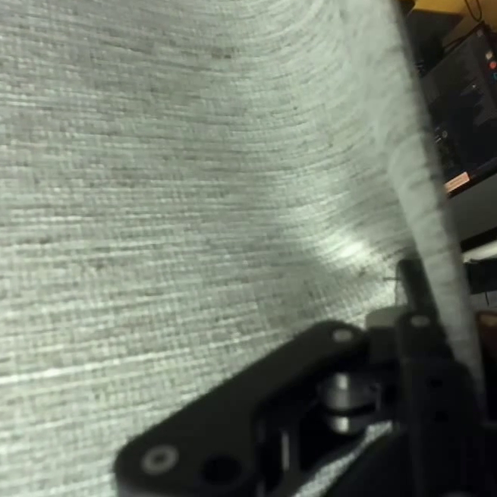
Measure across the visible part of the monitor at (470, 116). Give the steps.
Real size ≈ 31.1 cm
Endpoints: (445, 54), (494, 173)
Apparent size = sqrt((494 - 445)^2 + (173 - 54)^2) = 129 px
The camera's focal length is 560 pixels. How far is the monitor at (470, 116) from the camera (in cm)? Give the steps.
Distance from the camera = focal length * real size / apparent size = 560 * 31.1 / 129 = 135.0 cm
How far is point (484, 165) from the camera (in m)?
1.27
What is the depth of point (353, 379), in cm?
12.0
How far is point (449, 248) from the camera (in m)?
0.13
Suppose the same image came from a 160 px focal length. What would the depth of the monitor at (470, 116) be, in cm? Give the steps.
Distance from the camera = focal length * real size / apparent size = 160 * 31.1 / 129 = 38.6 cm
